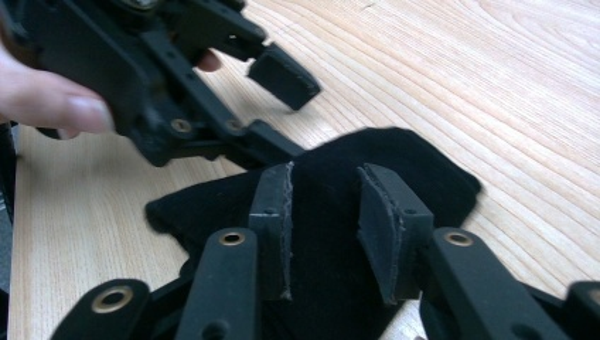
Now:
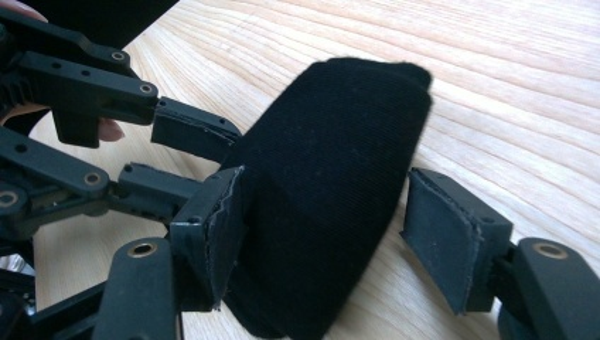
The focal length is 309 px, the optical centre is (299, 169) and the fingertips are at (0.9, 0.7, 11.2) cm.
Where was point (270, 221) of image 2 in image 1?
[313, 217]
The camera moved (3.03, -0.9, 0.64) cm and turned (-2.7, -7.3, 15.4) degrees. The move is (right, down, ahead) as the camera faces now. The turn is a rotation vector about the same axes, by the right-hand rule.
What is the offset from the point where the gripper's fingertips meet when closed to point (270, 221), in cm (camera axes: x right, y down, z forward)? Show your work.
Match in image 1: (313, 217)
Lens distortion: small
Without the rotation = (313, 217) rotated by (2.7, 7.3, -15.4) degrees = (363, 192)
Parallax in x = 363 − 270 = 93 px
Pixels from centre = 363 − 299 = 64 px
Depth = (focal length × move right − pixels from centre × move ahead) / parallax = (309 × 3.03 − 64 × 0.64) / 93 = (936.27 − 40.96) / 93 = 895.31 / 93 = 9.6 cm
Right of the camera = (x − centre x) × depth / focal length = (270 − 299) × 9.6 / 309 = -0.9 cm
Down from the camera = (y − centre y) × depth / focal length = (221 − 169) × 9.6 / 309 = 1.6 cm
Offset = (right, down, depth) − fingertips = (-0.9, 1.6, 9.6) − (0.9, 0.7, 11.2) = (-1.8, 0.9, -1.6) cm
Would the fingertips close on that exact spot? yes
